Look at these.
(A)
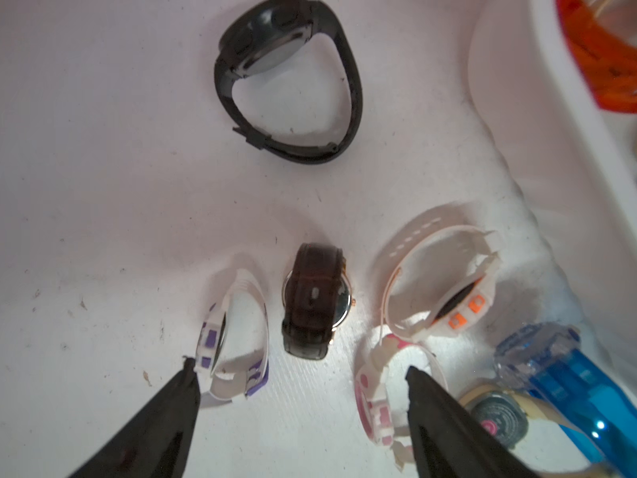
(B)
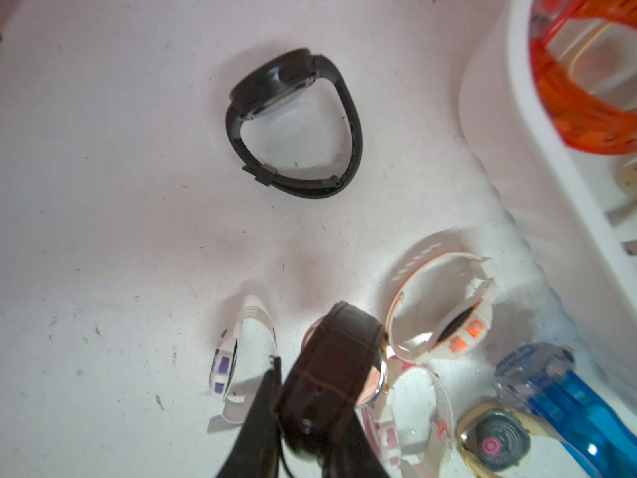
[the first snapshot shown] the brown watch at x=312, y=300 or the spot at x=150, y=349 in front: brown watch at x=312, y=300
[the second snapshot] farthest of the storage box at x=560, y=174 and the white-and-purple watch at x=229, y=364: white-and-purple watch
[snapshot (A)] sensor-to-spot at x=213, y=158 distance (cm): 15.0
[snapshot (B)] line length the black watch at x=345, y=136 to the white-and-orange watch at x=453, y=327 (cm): 10.9
